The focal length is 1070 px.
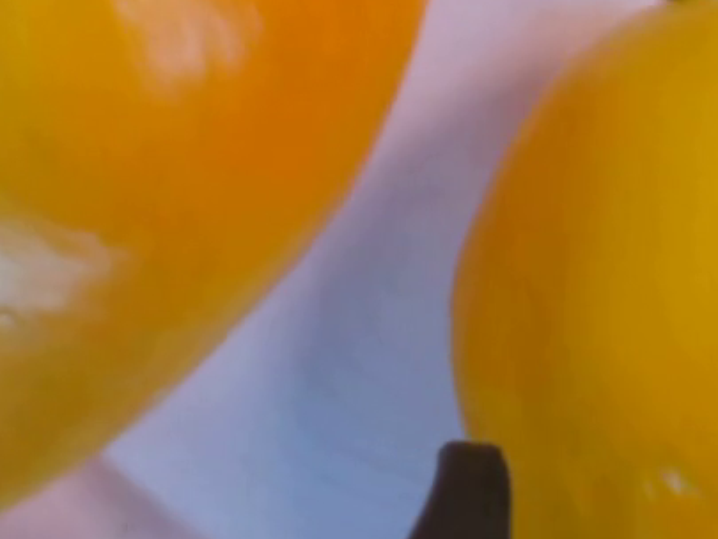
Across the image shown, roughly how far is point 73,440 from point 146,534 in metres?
0.069

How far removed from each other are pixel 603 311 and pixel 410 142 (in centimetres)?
5.7

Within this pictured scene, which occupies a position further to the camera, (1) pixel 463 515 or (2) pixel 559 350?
(2) pixel 559 350

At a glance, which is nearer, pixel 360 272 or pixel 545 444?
pixel 545 444

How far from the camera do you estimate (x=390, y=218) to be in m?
0.175

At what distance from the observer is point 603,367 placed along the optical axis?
0.123 metres

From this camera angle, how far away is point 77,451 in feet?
0.469

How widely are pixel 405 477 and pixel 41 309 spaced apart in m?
0.090

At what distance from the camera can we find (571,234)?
12.6cm

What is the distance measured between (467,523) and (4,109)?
6.2 cm

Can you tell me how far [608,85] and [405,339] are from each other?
0.225ft

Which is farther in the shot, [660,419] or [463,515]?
[660,419]

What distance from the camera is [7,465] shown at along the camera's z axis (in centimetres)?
13.6

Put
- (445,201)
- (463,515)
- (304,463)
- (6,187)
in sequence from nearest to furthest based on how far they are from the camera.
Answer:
(463,515) → (6,187) → (445,201) → (304,463)

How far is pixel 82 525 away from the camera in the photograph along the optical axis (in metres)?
0.199

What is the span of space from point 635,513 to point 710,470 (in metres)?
0.011

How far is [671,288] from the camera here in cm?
11.8

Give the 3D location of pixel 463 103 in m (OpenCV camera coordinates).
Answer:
(0.016, -0.026, 0.166)

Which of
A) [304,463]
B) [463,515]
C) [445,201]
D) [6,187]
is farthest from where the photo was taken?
[304,463]

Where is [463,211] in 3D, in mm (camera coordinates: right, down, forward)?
(17, -9, 173)

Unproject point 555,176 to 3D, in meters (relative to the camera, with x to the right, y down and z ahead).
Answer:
(0.024, -0.011, 0.130)

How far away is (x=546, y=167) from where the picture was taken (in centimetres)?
13.2

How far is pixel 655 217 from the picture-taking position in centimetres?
11.9
